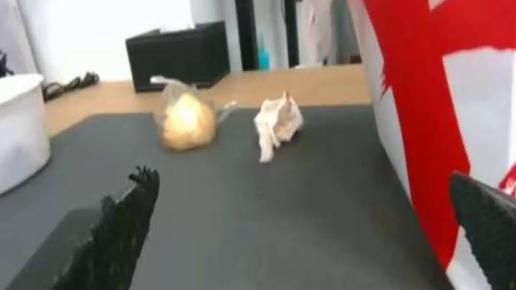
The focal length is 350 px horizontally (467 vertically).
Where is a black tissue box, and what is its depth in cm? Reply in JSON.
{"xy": [190, 57], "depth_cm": 77.3}
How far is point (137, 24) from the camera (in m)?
0.925
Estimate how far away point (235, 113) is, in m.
0.613
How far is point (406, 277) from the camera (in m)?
0.268
